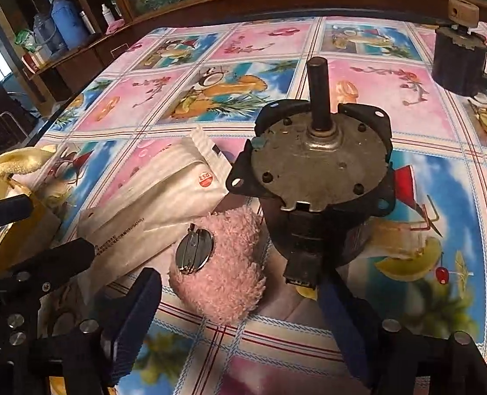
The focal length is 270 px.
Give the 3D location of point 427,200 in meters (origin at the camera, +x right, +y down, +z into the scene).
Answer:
(0.112, 0.001, 0.136)

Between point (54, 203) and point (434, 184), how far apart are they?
0.325 meters

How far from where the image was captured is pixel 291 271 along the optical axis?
11.1 centimetres

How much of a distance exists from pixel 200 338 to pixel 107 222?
0.084 metres

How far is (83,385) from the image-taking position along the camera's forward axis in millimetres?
45

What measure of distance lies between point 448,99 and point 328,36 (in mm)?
192

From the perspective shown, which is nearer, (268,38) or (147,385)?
(147,385)

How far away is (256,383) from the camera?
0.335 ft

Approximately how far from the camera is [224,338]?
12.0 cm

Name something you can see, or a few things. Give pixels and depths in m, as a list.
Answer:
- black motor (318, 179): 0.095 m

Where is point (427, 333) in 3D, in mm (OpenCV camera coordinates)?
(88, 64, 94)

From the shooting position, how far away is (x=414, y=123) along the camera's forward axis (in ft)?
0.581

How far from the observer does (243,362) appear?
0.361 ft

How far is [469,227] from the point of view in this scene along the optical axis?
0.117 metres

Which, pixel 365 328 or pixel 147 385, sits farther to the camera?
pixel 147 385

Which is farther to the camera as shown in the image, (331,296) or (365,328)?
(331,296)

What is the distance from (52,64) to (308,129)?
1.867 m

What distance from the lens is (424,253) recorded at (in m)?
0.118
